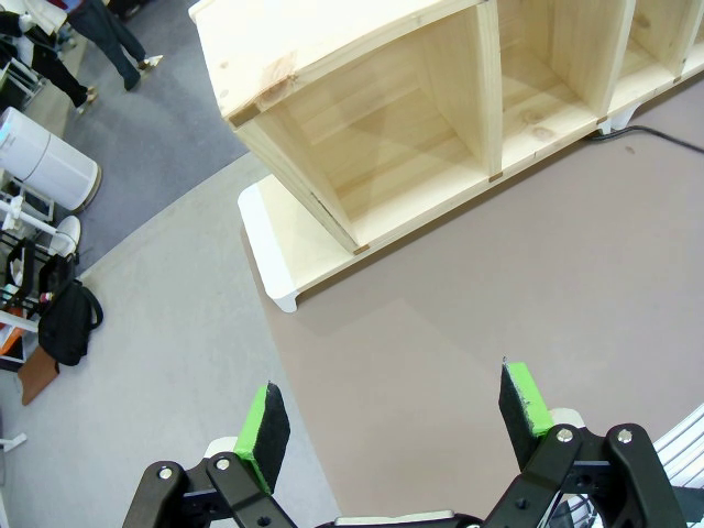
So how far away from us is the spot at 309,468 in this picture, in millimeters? The camera sees the spot at 309,468 at a depth of 1158mm.
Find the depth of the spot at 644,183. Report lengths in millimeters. The z-distance from the camera to the spot at 644,183 is 453mm.
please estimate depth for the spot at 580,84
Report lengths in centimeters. From the viewpoint of this photo, the spot at 580,84 is 43.0cm away.
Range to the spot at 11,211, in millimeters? The estimated depth of the spot at 11,211 from the camera is 1650mm.
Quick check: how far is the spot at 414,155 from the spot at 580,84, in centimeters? Taking depth into account, the spot at 414,155 and the spot at 580,84 are 25.4cm apart.
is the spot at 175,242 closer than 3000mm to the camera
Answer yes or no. Yes.
